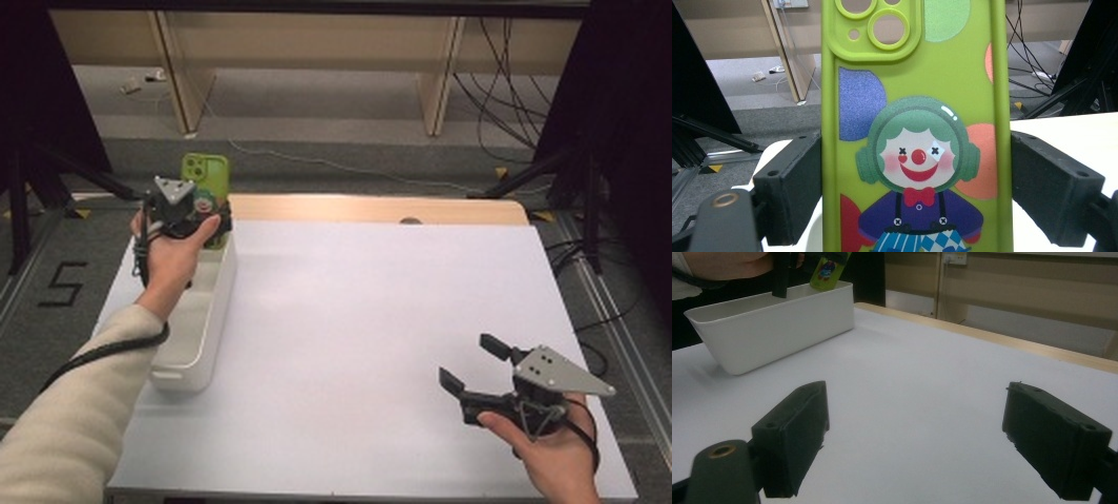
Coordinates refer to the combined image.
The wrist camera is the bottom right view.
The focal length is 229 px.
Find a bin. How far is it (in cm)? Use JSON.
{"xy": [778, 331], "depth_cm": 38.2}
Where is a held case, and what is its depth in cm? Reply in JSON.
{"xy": [826, 269], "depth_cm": 44.0}
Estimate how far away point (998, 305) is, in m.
1.665
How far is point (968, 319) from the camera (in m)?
2.365
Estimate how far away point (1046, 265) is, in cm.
138.4
